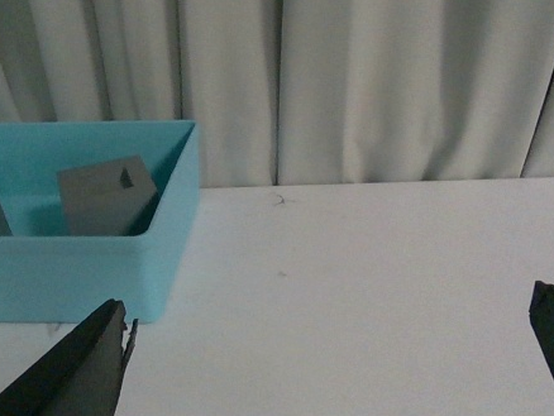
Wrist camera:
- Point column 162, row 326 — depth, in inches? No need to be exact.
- Roughly 18 in.
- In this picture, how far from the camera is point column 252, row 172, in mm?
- The camera is 650 mm from point column 252, row 172.
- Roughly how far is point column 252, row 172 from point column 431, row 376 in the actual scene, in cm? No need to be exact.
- It comes to 34 cm.
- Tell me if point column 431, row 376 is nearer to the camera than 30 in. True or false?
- True.
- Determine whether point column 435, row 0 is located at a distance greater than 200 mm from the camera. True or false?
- True.
